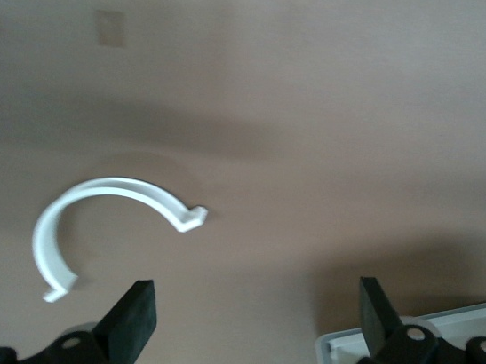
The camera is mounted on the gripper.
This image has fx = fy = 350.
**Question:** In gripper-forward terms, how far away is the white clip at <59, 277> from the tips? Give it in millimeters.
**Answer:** 196

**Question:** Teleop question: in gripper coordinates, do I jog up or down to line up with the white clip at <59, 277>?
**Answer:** down

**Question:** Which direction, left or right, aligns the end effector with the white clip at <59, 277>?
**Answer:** left

